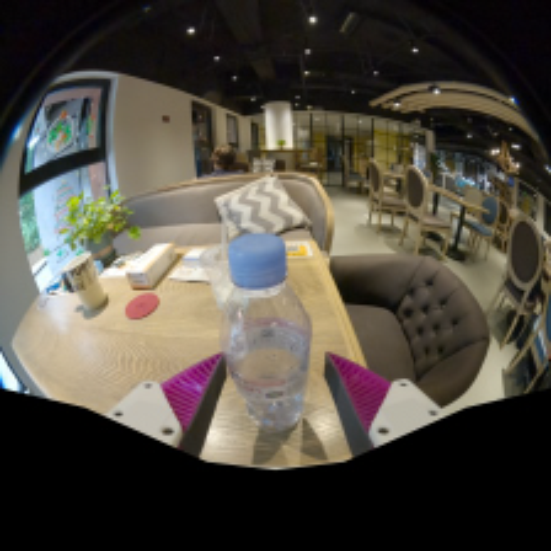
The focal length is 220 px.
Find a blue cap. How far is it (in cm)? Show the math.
Position in the image: (259, 259)
Edge pixels: (229, 261), (284, 261)
Apparent size = 284 - 229 = 55 px
True size ≈ 2.7 cm
Distance from the camera = focal length * true size / apparent size = 220 * 2.7 / 55 = 10.8 cm
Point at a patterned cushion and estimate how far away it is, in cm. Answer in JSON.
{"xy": [266, 205], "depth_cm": 123.7}
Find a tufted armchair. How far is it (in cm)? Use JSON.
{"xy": [424, 308], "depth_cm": 57.2}
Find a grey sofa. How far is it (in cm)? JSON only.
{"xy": [210, 207], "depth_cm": 149.6}
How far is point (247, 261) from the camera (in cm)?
10.1
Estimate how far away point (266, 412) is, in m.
0.156
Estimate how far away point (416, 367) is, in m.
0.509
